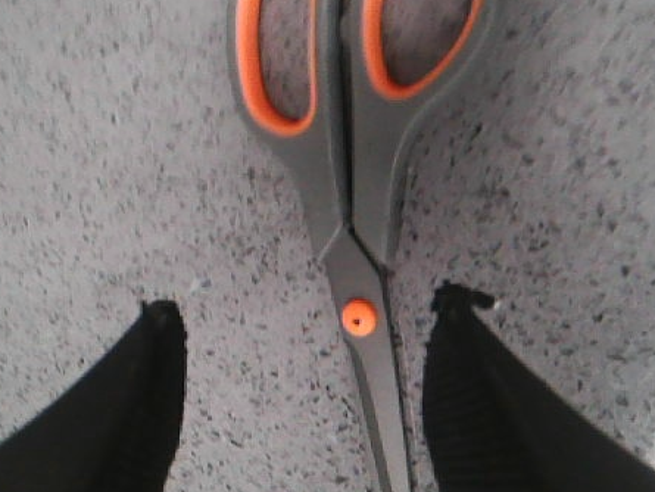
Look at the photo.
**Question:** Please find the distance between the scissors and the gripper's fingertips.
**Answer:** about 9.3 centimeters

